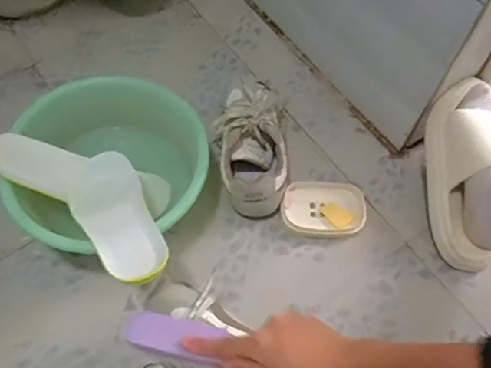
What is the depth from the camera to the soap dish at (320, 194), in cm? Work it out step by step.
Edges: (280, 207), (366, 212)
Physical span parallel to the image plane ≈ 12.6 cm
Span in the image = sqrt((366 - 280)^2 + (212 - 207)^2) = 86 px
Focal length ≈ 490 px
Depth = focal length * physical span / span in the image = 490 * 12.6 / 86 = 71.8 cm
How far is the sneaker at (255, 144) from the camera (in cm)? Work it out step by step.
Edges: (243, 86), (264, 217)
Physical span parallel to the image plane ≈ 19.9 cm
Span in the image = sqrt((264 - 243)^2 + (217 - 86)^2) = 133 px
Depth = focal length * physical span / span in the image = 490 * 19.9 / 133 = 73.3 cm
